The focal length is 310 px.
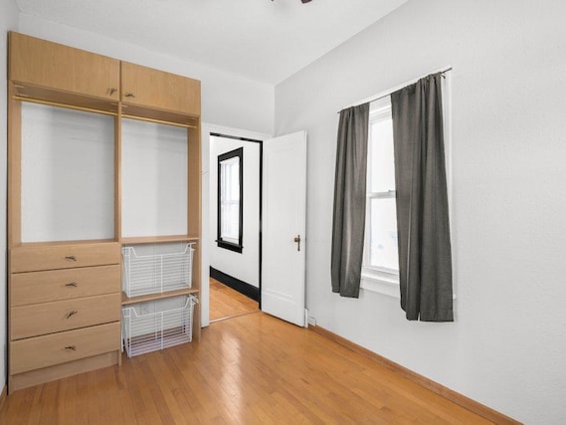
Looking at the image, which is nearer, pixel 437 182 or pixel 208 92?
pixel 437 182

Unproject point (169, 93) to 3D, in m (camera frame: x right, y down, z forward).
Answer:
(-1.00, -1.06, 2.80)

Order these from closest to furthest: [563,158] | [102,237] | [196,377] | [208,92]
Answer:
1. [563,158]
2. [196,377]
3. [102,237]
4. [208,92]

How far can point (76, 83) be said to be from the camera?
2.42 metres

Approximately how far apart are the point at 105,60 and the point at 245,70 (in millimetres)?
1444

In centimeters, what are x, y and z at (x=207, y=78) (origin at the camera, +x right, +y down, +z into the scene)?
(-83, -148, 346)

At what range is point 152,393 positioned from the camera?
2173 mm

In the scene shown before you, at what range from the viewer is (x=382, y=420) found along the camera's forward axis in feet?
6.09

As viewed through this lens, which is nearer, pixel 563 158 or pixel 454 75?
pixel 563 158

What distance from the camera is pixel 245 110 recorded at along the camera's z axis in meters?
3.72

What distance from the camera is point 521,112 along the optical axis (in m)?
1.70

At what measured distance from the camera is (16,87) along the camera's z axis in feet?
7.65

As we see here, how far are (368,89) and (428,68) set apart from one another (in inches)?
21.9

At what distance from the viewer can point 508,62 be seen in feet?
5.76

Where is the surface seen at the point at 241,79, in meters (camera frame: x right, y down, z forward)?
(-0.49, -1.58, 3.69)

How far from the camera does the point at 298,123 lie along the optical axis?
3520 millimetres

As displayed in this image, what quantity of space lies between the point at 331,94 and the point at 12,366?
3.33m

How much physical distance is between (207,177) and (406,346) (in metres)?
2.54

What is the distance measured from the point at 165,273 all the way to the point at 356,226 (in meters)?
1.96

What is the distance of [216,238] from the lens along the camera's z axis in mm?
5515

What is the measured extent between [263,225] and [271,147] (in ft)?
3.10

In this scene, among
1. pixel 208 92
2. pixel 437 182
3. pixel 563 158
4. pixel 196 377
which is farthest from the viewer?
pixel 208 92
